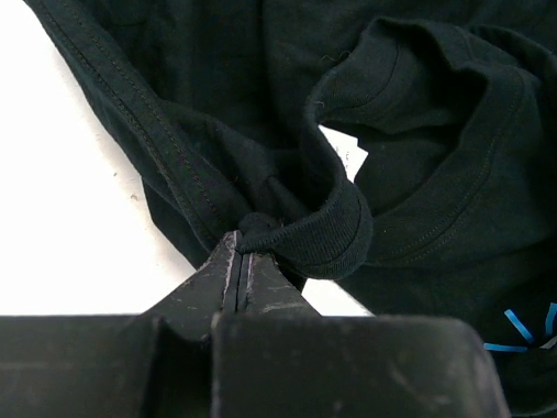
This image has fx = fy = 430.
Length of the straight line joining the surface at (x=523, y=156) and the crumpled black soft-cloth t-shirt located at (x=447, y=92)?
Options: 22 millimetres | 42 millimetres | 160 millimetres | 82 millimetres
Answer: 42 millimetres
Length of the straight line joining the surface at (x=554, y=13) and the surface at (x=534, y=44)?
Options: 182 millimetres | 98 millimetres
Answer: 98 millimetres
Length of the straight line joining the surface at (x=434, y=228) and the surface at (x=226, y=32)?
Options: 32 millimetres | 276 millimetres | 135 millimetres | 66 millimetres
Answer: 135 millimetres
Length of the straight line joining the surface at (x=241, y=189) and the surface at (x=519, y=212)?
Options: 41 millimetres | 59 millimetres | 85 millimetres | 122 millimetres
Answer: 122 millimetres
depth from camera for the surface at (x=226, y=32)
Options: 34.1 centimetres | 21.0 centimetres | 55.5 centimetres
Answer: 21.0 centimetres
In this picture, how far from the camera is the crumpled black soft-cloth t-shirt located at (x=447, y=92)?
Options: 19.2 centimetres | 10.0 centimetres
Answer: 19.2 centimetres
